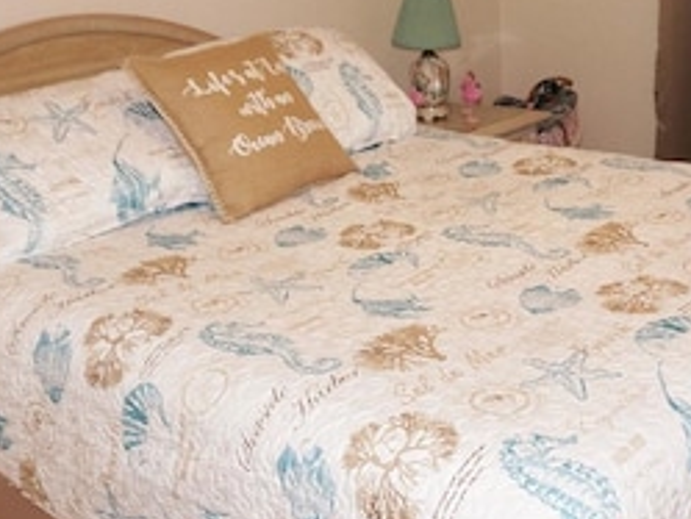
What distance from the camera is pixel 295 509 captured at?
66.1 inches

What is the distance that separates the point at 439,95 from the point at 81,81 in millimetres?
1327

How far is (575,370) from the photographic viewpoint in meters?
1.76

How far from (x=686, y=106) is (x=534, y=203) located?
60.4 inches

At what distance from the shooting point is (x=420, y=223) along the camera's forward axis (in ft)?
8.26

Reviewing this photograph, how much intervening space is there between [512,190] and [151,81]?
84 centimetres

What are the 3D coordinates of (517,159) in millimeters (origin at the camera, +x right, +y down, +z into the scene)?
(429, -248, 2958)

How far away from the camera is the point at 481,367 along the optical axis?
1.79m

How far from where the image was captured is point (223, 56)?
2840 mm

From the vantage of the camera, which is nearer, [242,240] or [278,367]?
[278,367]

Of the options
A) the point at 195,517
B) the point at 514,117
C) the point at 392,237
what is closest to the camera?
the point at 195,517

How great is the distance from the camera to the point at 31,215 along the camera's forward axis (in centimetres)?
245

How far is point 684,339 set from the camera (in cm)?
183

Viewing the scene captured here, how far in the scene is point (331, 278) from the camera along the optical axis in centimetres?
222

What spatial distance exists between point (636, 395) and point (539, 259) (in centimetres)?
61

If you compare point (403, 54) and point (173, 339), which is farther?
point (403, 54)

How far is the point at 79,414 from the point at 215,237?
584mm

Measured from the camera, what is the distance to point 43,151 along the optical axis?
2.57m

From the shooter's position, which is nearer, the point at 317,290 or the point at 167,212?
the point at 317,290

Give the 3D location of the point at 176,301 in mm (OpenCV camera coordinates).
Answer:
(-291, 70, 2136)

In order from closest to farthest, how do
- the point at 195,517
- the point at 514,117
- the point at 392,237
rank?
the point at 195,517 → the point at 392,237 → the point at 514,117

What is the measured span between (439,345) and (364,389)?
7.2 inches

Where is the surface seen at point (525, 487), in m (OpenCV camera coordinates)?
(0.22, 0.28, 1.49)
